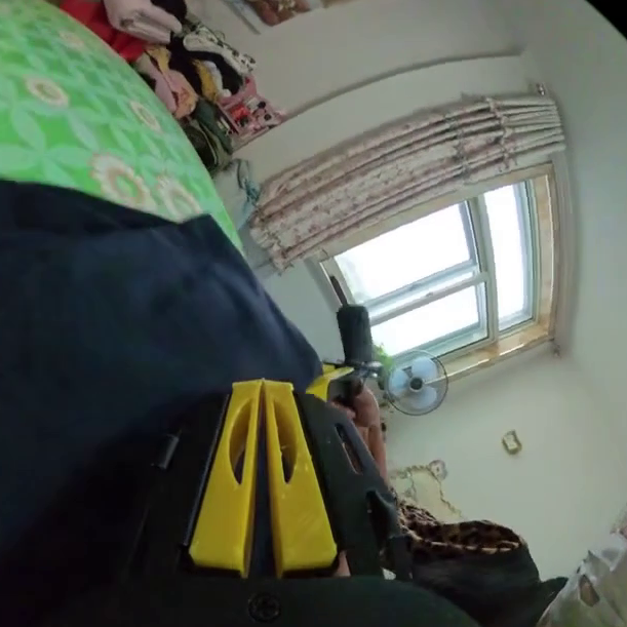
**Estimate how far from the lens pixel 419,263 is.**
11.8 feet

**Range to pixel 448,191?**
7.9 feet

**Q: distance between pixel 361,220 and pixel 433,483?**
10.3 feet

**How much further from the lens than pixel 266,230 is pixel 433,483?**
2.7 feet

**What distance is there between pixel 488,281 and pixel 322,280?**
7.5 feet

